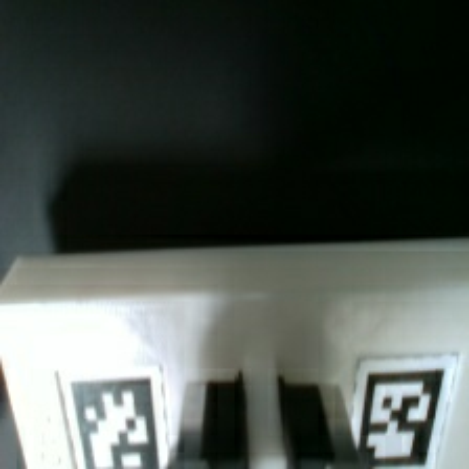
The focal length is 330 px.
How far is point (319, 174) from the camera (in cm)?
10.1
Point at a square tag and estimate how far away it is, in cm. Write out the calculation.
Location: (400, 407)
Edges: (355, 404), (447, 413)
Size in the image = sqrt((447 - 355)**2 + (413 - 404)**2) = 92 px
Physical size ~ 2.4 cm
Depth = focal length * physical size / size in the image = 330 * 2.4 / 92 = 8.6 cm
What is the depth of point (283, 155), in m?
0.100
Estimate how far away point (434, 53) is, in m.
0.093
